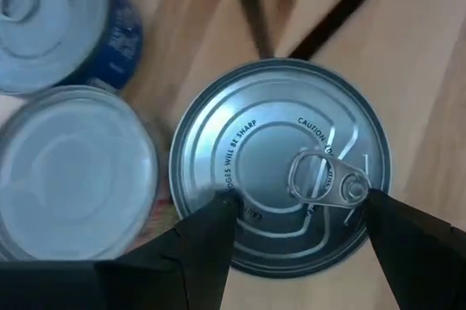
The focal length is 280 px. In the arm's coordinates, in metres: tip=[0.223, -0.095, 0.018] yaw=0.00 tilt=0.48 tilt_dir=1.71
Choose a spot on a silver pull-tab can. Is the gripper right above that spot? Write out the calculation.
Silver pull-tab can: at (281, 164)
Going straight down, the gripper lands at: (301, 206)
Error right in the picture ≈ -0.007 m
Error up in the picture ≈ 0.016 m
Picture right, in the arm's axes = (cos(yaw), sin(yaw)) = (cos(0.00), sin(0.00)) = (1.000, 0.000)
Picture up, in the arm's axes = (-sin(yaw), cos(yaw)) = (0.000, 1.000)
Move = error right · picture right + error up · picture up = -0.007 · (1.000, 0.000) + 0.016 · (0.000, 1.000) = (-0.007, 0.016) m
Goal = tip + move = (0.223, -0.095) + (-0.007, 0.016) = (0.216, -0.079) m
Distance to move = √((-0.007)² + 0.016²) = 0.017 m
Lined up (within 0.02 m)? 0.017 < 0.02, so yes
